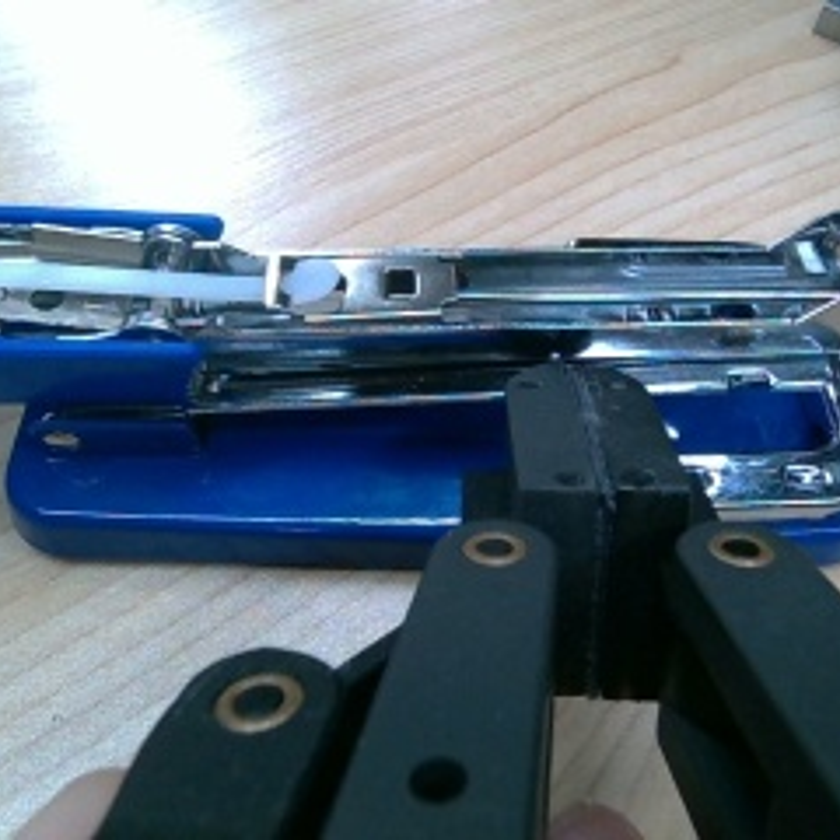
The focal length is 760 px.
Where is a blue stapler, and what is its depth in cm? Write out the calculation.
Pixel: (260, 393)
Edge pixels: (341, 565), (346, 254)
Size in the image = sqrt((346 - 341)^2 + (565 - 254)^2) = 311 px
Physical size: about 4.4 cm
Distance = focal length * physical size / size in the image = 760 * 4.4 / 311 = 10.8 cm
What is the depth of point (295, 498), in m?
0.107
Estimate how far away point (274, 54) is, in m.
0.185
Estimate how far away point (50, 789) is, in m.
0.093
